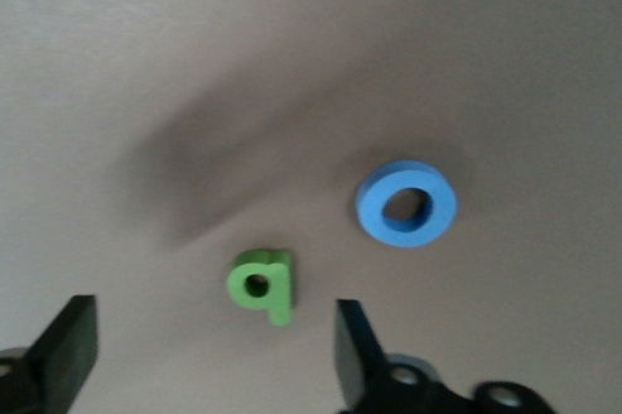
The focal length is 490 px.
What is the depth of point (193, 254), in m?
0.19
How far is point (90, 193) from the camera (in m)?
0.18
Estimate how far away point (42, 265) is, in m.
0.20
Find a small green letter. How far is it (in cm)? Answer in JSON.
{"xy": [260, 278], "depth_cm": 19.8}
